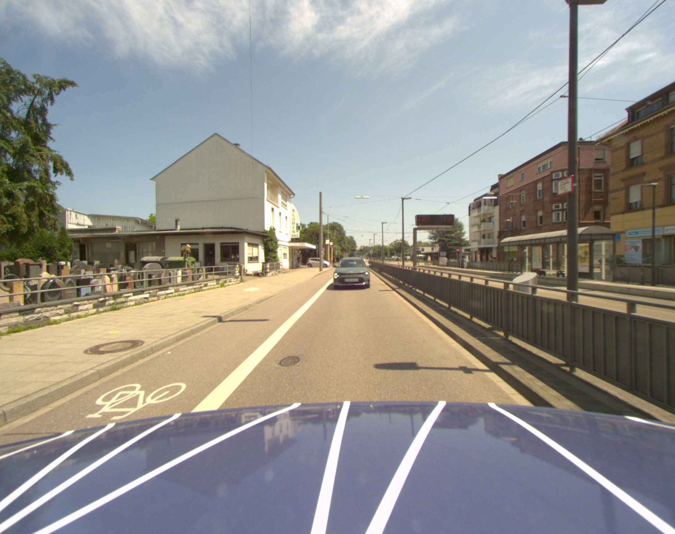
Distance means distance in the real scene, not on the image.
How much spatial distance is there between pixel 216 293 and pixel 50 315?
650 centimetres

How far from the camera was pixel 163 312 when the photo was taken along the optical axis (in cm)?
858

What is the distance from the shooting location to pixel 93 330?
6.47 metres

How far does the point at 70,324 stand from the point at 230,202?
2292cm

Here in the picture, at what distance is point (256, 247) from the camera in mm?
24716

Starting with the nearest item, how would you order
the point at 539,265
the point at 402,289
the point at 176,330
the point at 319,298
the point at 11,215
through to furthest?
the point at 176,330 < the point at 11,215 < the point at 319,298 < the point at 402,289 < the point at 539,265

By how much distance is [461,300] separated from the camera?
653 centimetres

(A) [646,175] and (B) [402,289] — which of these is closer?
(B) [402,289]

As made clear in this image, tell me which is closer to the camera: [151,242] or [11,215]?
[11,215]

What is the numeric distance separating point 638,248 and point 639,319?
73.5 feet

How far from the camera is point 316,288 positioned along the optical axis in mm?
15734

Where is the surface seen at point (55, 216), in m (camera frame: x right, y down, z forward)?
(-8.00, -1.43, 8.30)

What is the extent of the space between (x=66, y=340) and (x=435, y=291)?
896 centimetres

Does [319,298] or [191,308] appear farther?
[319,298]

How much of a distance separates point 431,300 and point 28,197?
11748 millimetres

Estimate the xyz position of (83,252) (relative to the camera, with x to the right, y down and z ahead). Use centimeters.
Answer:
(-2770, -160, 3188)

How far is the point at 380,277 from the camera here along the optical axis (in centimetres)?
2050

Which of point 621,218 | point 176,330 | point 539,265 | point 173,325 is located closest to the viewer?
point 176,330

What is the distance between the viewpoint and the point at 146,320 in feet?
24.5

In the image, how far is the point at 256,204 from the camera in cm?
2713

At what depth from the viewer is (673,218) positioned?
1984cm

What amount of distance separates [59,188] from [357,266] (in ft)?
41.2

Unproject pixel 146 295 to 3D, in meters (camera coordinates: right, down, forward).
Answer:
(-6.01, 0.90, 9.17)
